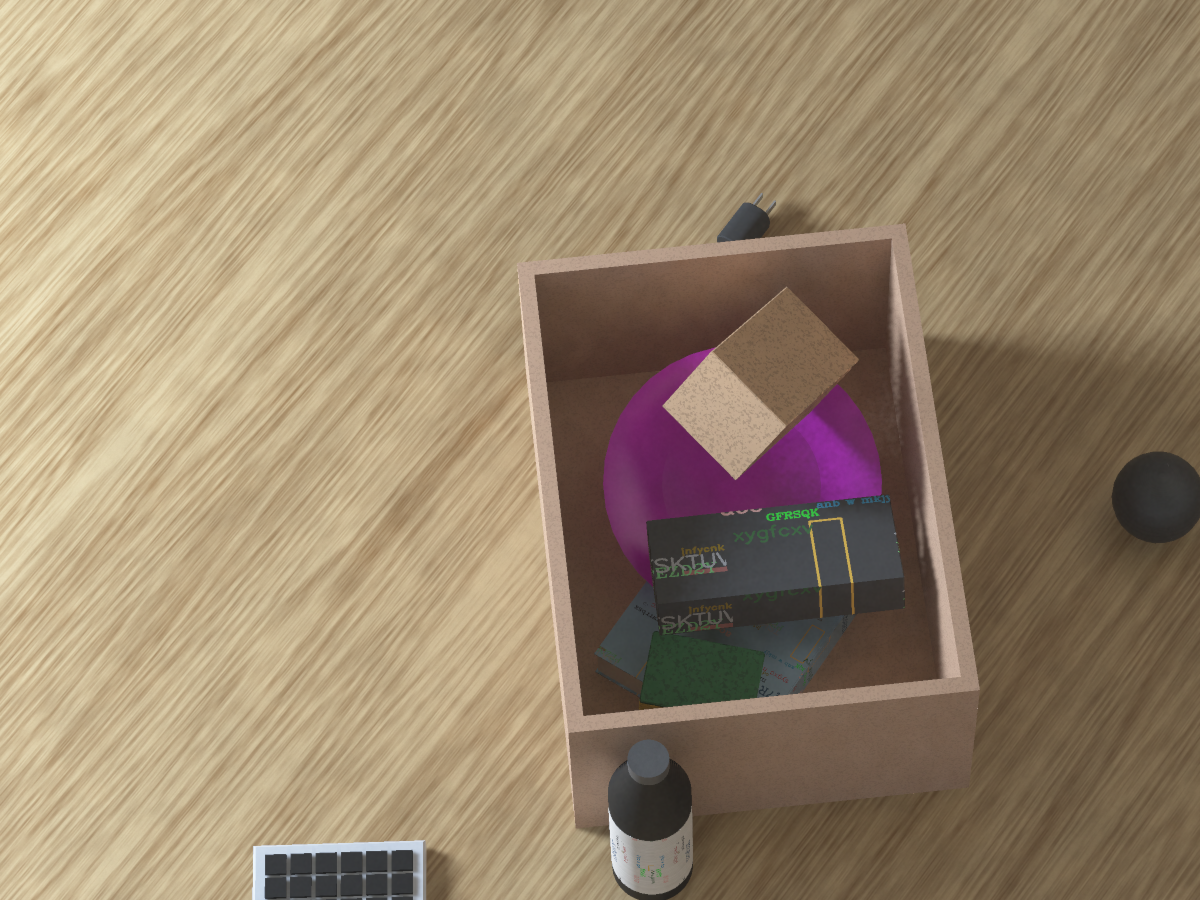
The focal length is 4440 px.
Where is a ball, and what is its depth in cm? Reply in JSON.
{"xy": [1157, 497], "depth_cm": 341.0}
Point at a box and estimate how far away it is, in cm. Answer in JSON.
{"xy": [760, 382], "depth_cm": 331.6}
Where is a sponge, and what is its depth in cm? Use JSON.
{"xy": [698, 672], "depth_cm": 333.6}
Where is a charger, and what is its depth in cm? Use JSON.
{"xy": [747, 222], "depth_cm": 358.6}
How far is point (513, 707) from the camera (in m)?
3.41
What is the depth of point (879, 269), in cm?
344.7
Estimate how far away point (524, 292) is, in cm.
339.3
